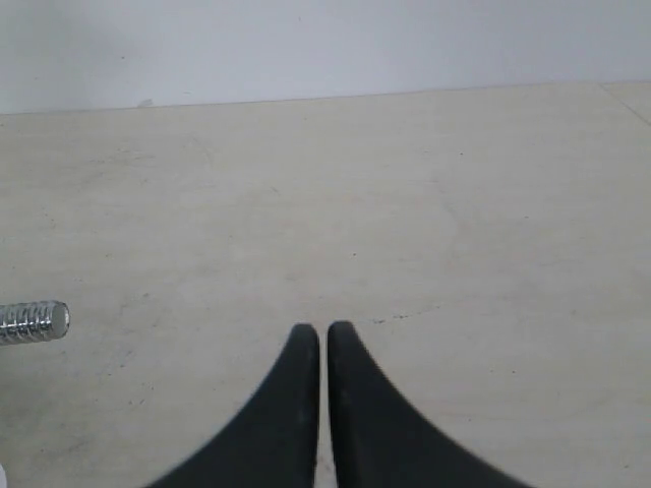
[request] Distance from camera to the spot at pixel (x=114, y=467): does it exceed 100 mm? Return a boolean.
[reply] true
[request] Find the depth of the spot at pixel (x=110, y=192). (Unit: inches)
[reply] The camera is separated from the spot at pixel (x=110, y=192) by 19.5 in.
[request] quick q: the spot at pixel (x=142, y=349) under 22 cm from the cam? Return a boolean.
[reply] false
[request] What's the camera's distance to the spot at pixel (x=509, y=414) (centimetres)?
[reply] The spot at pixel (x=509, y=414) lies at roughly 28.8 cm from the camera.
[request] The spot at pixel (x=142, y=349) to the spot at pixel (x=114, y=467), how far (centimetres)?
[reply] The straight-line distance between the spot at pixel (x=142, y=349) and the spot at pixel (x=114, y=467) is 8.0 cm.
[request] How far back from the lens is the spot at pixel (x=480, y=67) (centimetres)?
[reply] From the lens, the spot at pixel (x=480, y=67) is about 63.3 cm away.
